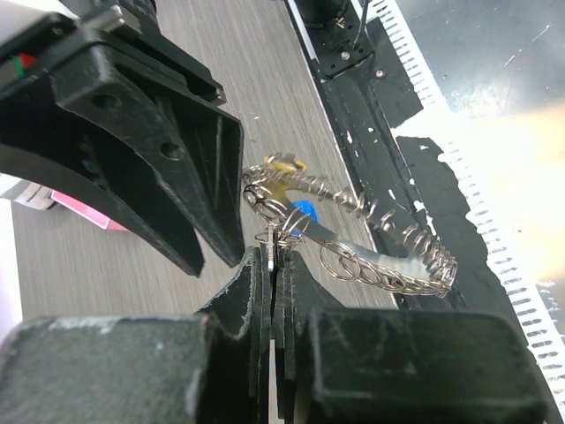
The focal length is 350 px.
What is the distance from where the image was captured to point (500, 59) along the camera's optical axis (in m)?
0.39

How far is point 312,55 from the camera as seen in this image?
1.601 ft

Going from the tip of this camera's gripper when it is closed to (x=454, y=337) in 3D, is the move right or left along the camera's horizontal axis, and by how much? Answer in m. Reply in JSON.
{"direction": "right", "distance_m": 0.020}

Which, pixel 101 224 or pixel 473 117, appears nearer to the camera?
pixel 473 117

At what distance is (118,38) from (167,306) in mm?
489

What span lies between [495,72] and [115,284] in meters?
0.63

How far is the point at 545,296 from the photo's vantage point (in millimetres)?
349

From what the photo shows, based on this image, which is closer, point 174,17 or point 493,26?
point 493,26

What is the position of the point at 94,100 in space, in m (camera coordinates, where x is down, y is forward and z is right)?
(-0.036, 0.110, -0.061)

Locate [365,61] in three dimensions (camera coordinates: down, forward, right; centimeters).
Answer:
(-20.0, 45.3, 10.7)

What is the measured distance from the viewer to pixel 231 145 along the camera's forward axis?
195 millimetres

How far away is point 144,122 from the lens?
0.12 m

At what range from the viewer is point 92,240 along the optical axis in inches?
24.67

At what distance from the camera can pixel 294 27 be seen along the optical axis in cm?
50.7

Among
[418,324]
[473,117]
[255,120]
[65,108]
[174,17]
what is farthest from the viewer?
[174,17]

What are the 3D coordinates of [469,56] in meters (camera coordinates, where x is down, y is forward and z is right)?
(-0.186, 0.404, 0.219)

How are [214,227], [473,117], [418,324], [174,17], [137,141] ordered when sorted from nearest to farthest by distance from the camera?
[418,324] → [137,141] → [214,227] → [473,117] → [174,17]

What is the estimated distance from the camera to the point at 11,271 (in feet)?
2.32

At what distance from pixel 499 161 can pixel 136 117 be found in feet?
1.28

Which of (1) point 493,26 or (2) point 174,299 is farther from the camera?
(2) point 174,299

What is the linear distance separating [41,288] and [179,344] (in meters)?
0.80

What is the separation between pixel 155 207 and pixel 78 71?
0.274ft

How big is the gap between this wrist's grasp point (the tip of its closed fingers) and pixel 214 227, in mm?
38

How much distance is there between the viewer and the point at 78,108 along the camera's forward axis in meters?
0.11

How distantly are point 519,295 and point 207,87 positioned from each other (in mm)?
369

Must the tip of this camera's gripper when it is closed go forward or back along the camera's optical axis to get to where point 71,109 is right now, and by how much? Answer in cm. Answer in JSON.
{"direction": "back", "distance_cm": 3.9}

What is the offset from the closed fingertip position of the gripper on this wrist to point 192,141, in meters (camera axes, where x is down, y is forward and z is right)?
(-0.054, 0.021, -0.041)
